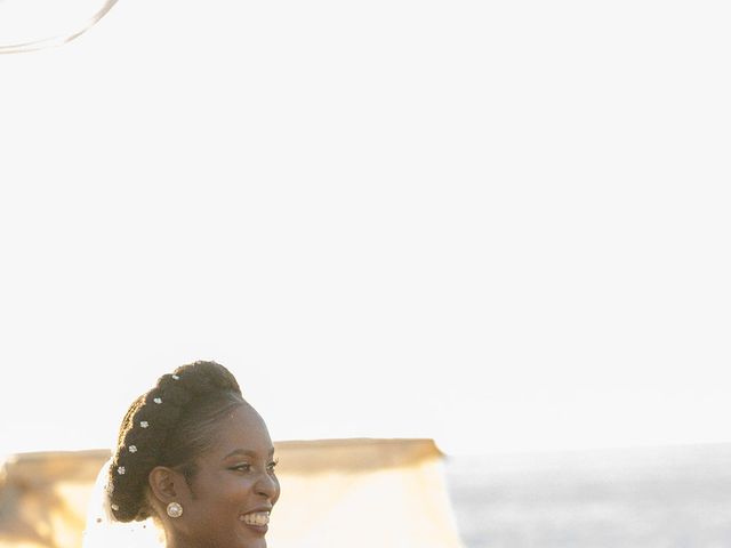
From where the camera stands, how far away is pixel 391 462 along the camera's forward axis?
6449 mm

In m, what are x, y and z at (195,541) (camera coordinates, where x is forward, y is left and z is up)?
(4.16, 0.44, -0.69)

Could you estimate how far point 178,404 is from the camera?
4.25 metres

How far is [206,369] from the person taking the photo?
4348mm

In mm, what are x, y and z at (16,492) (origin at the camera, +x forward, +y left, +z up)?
(6227, 1351, -847)

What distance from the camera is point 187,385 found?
14.1 feet

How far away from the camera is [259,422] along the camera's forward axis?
4.27m

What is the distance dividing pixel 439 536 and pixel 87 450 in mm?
1429

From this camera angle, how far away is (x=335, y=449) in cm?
641

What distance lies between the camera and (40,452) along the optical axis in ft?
20.4

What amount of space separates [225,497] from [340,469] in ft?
7.58

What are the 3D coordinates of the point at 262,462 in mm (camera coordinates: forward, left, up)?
(4207, 270, -494)

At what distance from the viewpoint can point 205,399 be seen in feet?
14.0

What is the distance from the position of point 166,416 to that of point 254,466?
0.27m

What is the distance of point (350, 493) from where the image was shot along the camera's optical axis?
21.0 feet

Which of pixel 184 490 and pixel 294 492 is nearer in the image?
pixel 184 490

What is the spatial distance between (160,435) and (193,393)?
0.14 meters

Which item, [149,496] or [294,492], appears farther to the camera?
[294,492]

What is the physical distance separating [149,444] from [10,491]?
221 cm

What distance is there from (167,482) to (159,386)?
25 cm
